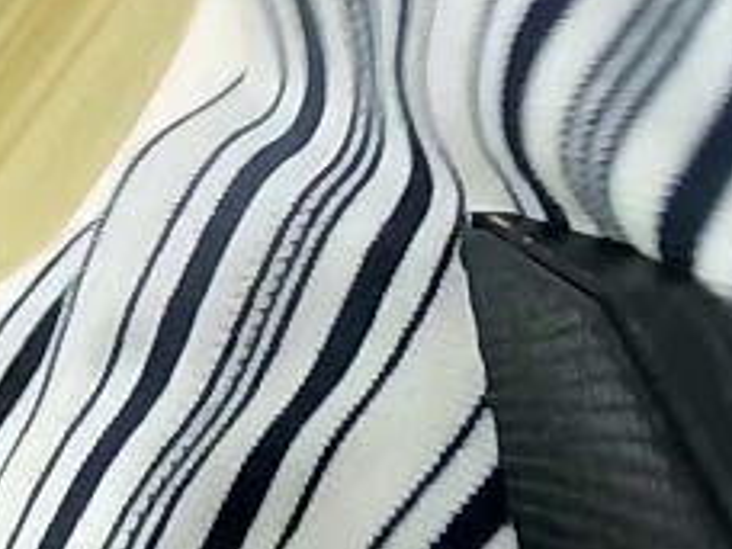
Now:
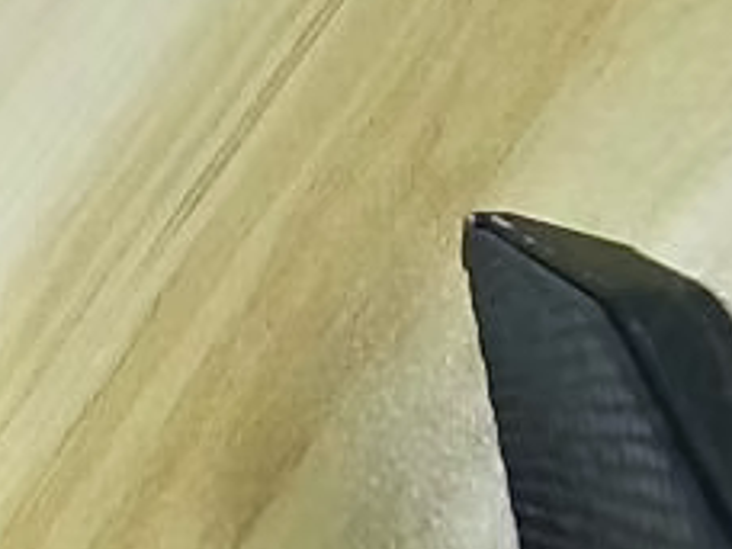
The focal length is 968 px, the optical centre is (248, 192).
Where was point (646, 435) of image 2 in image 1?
on the gripper
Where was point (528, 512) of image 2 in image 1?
on the gripper
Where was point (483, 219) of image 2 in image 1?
on the gripper
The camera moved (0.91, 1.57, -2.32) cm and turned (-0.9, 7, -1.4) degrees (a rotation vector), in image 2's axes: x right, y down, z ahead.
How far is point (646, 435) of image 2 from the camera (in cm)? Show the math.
Match in image 1: it moves with the camera, so can't triangulate
Depth ≈ 6.2 cm
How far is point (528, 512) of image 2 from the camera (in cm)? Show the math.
Match in image 1: it moves with the camera, so can't triangulate
Depth ≈ 8.6 cm
